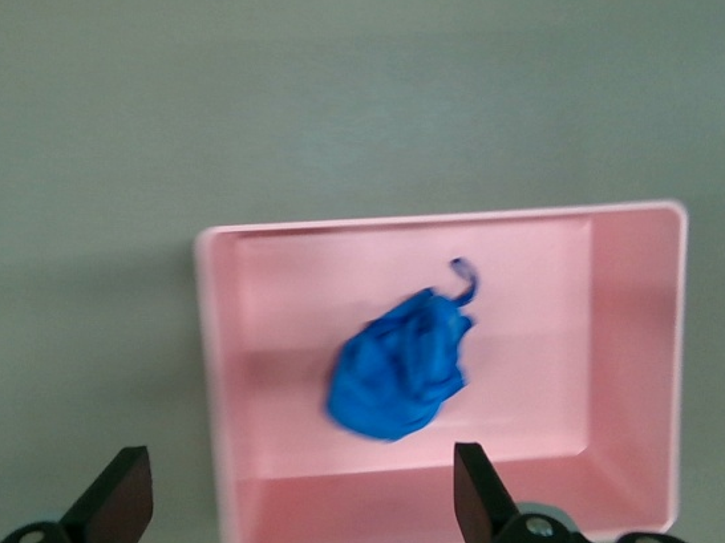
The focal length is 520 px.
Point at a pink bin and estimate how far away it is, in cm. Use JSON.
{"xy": [570, 356], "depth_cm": 44.9}
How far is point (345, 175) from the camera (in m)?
0.416
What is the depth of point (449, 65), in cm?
40.7
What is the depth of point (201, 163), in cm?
40.9
